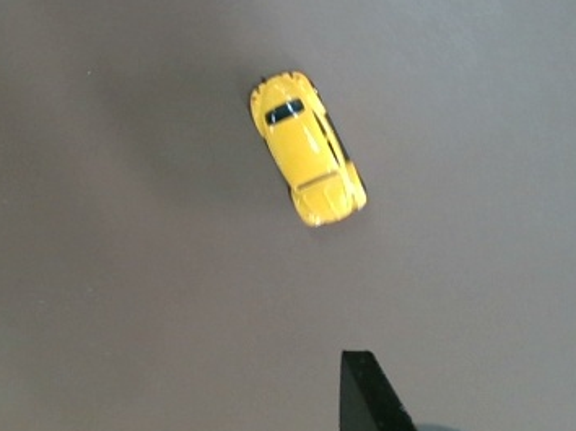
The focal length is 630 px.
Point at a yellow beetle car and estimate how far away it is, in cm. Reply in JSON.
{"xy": [290, 116], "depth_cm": 40.8}
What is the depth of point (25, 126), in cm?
47.3
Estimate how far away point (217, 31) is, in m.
0.43
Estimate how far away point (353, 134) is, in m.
0.43
